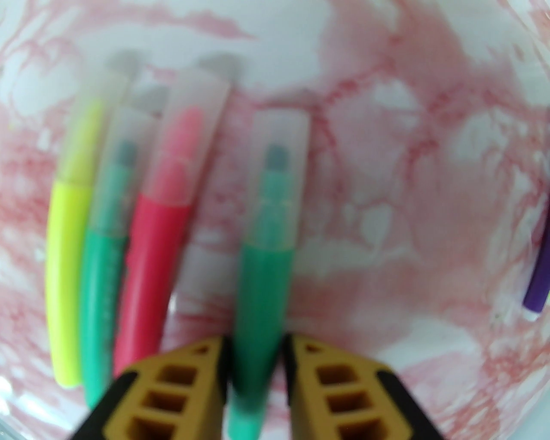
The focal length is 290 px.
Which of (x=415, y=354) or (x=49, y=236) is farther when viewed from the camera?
(x=415, y=354)

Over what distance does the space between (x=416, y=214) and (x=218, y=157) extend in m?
0.066

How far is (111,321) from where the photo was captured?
80 mm

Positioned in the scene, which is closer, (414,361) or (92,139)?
(92,139)

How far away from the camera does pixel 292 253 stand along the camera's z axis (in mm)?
81

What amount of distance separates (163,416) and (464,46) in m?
0.151

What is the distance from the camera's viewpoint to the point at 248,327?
78 millimetres

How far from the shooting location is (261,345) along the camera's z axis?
0.078 meters

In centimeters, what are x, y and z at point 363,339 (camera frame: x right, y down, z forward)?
(3.9, 4.9, 9.3)

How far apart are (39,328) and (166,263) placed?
0.090 m

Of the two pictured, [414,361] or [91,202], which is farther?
[414,361]

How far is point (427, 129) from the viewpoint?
0.080m

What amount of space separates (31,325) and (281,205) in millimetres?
131

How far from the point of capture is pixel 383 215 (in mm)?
85

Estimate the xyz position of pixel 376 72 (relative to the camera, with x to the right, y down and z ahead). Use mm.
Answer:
(37, -43, 77)

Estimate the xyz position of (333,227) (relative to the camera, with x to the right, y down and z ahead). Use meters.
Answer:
(0.023, 0.006, 0.086)

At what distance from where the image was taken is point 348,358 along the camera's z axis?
0.068 meters

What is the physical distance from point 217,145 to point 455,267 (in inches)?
3.84

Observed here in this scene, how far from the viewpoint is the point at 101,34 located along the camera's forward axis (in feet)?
0.242

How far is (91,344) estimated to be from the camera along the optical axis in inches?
3.11

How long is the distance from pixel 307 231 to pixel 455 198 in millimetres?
57
